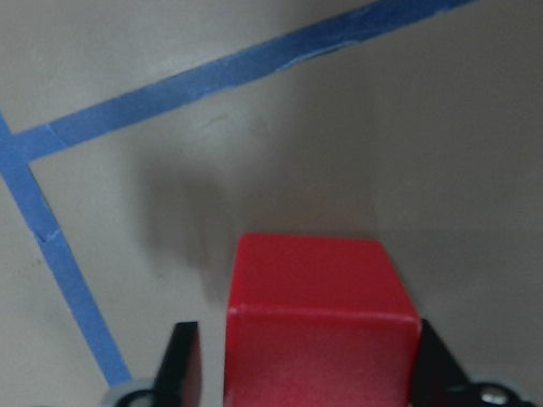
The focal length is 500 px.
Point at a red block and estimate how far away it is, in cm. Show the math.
Location: (323, 322)
Edge pixels: (227, 327), (419, 333)
Size in the image = sqrt((419 - 227)^2 + (333 - 327)^2) = 192 px
Real size ≈ 5.0 cm
Distance from the camera = focal length * real size / size in the image = 500 * 5.0 / 192 = 13.0 cm
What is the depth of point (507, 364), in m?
0.196
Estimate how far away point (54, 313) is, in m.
0.192
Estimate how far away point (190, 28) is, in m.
0.162
